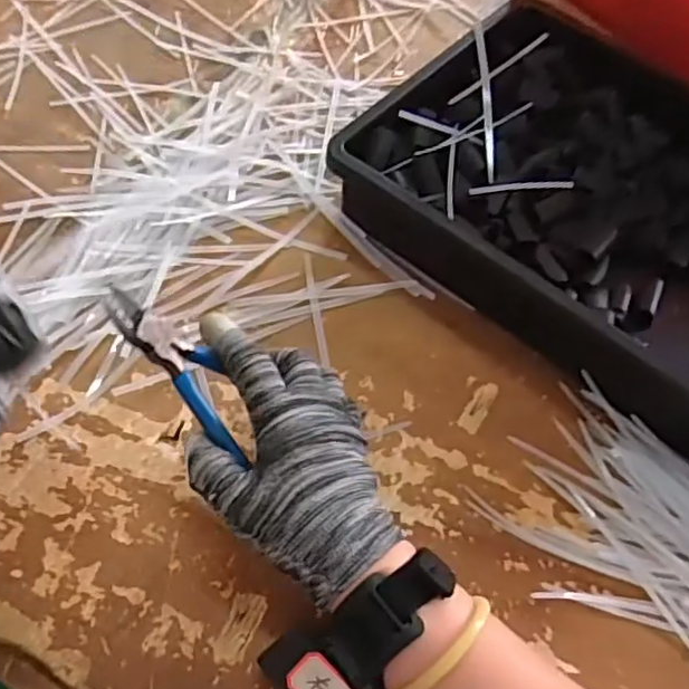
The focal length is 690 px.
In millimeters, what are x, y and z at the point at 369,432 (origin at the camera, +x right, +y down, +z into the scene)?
(14, 60, 442)

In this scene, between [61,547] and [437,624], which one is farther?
[61,547]

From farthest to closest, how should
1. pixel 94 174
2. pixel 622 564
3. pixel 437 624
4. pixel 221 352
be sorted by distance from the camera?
pixel 94 174, pixel 622 564, pixel 221 352, pixel 437 624

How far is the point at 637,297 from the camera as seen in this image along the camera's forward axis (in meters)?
0.504

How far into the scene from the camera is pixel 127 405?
429 mm

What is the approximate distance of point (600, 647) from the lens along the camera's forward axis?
377 millimetres

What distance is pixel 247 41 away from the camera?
2.085 feet

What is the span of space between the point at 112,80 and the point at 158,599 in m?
0.428

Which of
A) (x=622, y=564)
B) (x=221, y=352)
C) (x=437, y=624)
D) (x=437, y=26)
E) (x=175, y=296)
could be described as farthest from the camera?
(x=437, y=26)

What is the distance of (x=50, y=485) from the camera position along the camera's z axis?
0.394 m

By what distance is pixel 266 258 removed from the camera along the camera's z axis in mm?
502

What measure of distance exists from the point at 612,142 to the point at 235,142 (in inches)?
11.16

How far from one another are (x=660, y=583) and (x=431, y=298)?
23.4 cm

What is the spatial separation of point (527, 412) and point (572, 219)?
0.518ft

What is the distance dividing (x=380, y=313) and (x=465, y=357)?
0.066 m

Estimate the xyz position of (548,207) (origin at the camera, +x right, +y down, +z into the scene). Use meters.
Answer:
(0.141, -0.091, 0.520)

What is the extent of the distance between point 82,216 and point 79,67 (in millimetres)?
166

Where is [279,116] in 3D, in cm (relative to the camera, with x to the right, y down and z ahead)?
(-5.5, -17.5, 58.3)

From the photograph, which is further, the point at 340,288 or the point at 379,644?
the point at 340,288

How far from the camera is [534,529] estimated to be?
0.412 metres

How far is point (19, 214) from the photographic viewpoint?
0.496 meters

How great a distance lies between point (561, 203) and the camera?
20.67 inches

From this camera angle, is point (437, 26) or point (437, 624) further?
point (437, 26)
